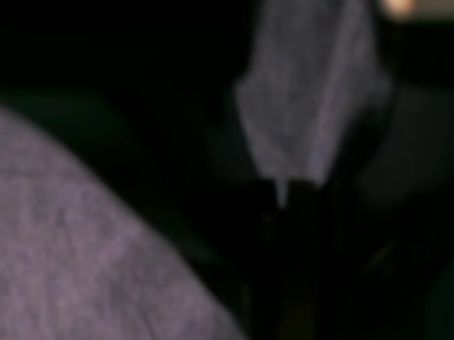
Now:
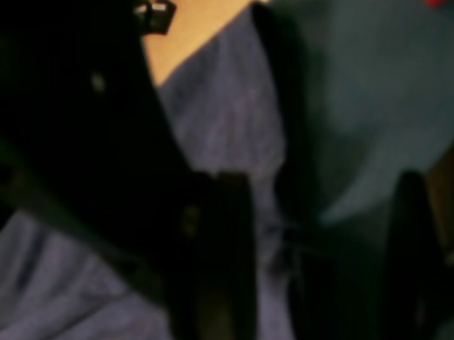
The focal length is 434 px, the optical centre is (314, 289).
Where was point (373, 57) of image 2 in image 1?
out of view
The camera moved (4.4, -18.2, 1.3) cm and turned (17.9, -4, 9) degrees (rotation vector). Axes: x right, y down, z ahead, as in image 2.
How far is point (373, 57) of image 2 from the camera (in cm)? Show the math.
In image 1: out of view, so can't triangulate
Estimated depth: about 16.5 cm
